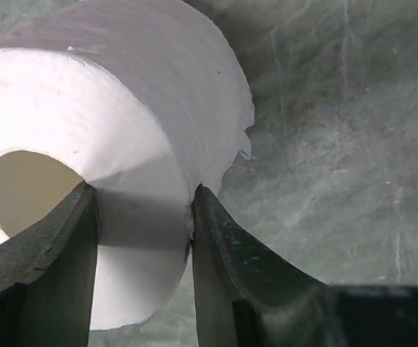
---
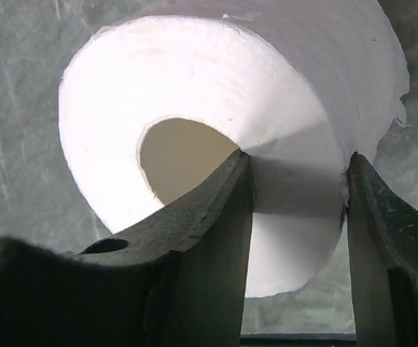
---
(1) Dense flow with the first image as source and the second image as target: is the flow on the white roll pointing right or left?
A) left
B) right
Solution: B) right
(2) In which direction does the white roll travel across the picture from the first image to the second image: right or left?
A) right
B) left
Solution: A) right
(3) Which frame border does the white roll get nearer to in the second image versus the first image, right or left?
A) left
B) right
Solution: B) right
